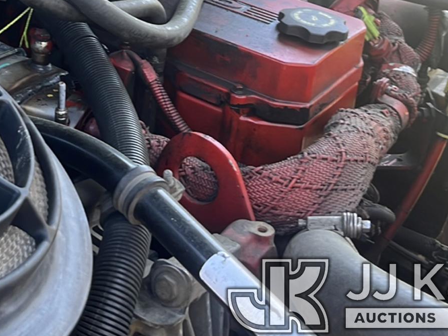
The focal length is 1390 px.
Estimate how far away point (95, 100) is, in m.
1.69
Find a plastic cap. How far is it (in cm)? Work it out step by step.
Location: (312, 25)
Opposite edges: (277, 20), (348, 31)
Span in the image = √((348 − 277)² + (31 − 20)²) = 72 px
Actual span ≈ 9.5 cm
Depth = focal length × actual span ÷ span in the image = 1390 × 9.5 ÷ 72 = 183.4 cm
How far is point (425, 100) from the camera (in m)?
2.03
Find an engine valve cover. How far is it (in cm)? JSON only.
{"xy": [237, 54], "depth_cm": 181.3}
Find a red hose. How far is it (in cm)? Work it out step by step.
Location: (412, 193)
Opposite edges: (376, 254), (444, 138)
Span in the image = √((444 − 376)² + (254 − 138)²) = 134 px
Actual span ≈ 19.1 cm
Depth = focal length × actual span ÷ span in the image = 1390 × 19.1 ÷ 134 = 198.1 cm
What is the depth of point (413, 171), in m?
2.01
